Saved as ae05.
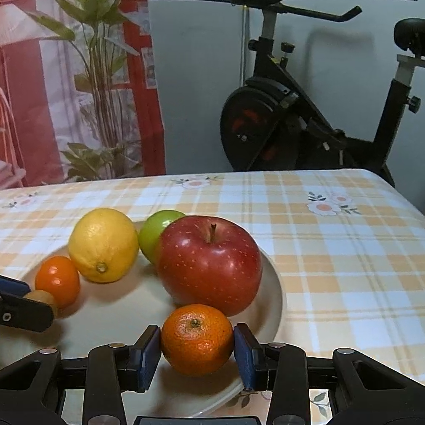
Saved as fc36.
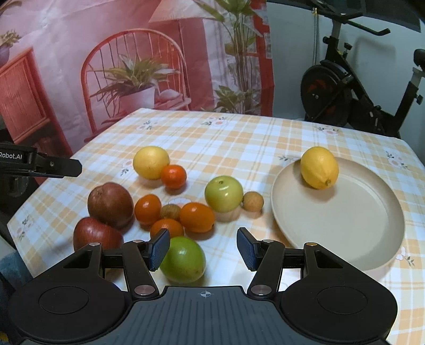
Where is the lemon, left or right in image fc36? right
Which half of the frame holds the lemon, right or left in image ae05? left
